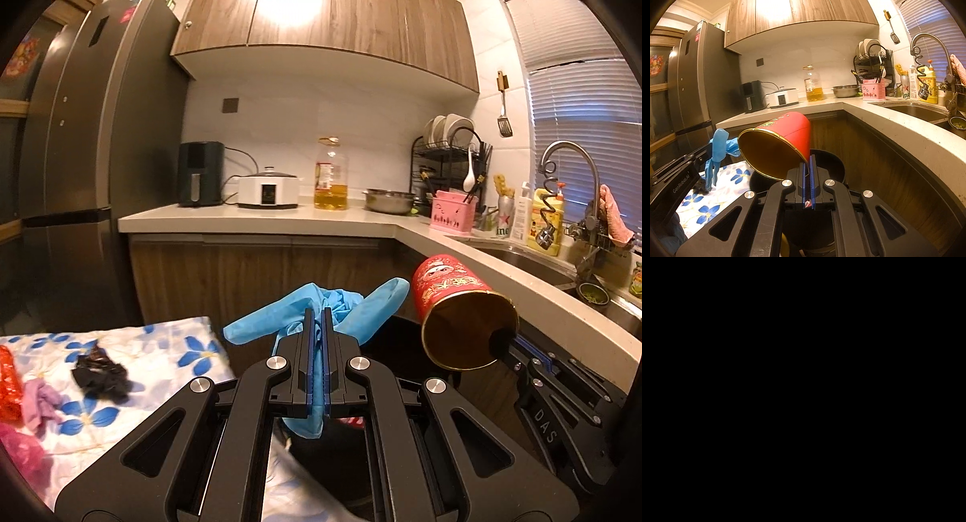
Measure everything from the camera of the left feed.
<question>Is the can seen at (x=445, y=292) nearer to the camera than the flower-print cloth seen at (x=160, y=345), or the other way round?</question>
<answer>the can</answer>
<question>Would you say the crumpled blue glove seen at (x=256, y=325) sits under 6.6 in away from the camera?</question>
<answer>yep</answer>
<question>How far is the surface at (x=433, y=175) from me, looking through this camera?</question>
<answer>1184 mm</answer>
